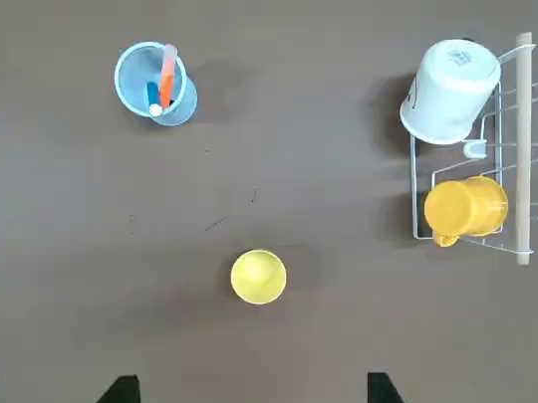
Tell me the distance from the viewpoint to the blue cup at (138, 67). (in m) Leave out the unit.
0.499
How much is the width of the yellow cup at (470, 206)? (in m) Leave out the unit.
0.068
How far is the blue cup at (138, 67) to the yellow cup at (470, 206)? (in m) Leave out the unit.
0.446
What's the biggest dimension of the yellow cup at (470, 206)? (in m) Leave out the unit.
0.097
